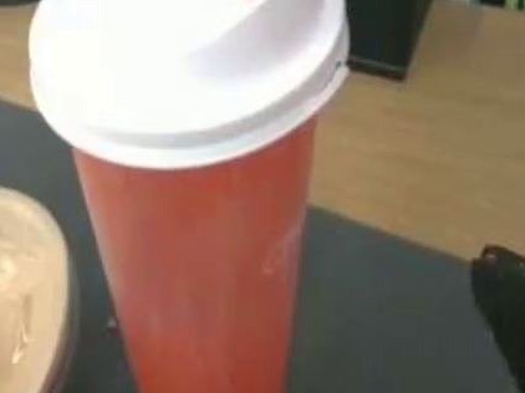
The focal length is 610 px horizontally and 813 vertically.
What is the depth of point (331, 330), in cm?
33.3
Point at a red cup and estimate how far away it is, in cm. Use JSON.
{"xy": [199, 243], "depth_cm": 17.0}
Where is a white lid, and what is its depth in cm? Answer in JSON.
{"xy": [162, 69], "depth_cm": 14.6}
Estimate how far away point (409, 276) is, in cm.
35.1
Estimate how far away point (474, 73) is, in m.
0.47
